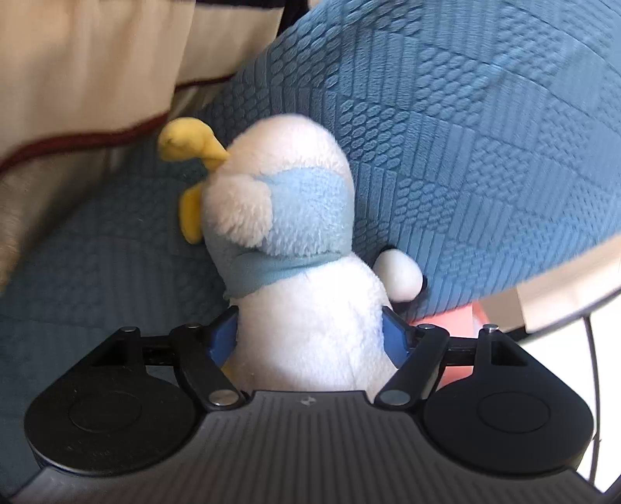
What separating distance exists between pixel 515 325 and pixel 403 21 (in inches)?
25.28

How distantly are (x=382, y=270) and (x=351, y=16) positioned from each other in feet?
0.828

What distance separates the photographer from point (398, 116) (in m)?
0.225

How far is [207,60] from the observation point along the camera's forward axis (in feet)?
0.621

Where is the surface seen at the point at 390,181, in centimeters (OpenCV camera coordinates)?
(7.5, -6.7, 26.7)

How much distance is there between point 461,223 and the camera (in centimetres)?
27.5

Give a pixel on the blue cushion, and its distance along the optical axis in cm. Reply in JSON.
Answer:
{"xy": [466, 155], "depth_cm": 22.8}

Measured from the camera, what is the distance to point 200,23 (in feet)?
0.469

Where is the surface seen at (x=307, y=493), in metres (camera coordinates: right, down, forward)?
(-0.001, 0.041, 0.036)

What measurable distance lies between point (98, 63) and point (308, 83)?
0.573 ft

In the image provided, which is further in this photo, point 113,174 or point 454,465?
point 113,174

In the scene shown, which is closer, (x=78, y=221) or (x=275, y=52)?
(x=78, y=221)

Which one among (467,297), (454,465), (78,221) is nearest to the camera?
(454,465)

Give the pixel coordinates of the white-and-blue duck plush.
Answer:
(295, 240)

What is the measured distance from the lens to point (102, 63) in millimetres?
92

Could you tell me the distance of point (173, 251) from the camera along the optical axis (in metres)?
0.205

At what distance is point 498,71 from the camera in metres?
0.168

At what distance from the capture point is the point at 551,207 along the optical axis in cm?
22.6

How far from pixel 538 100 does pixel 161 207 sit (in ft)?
1.091
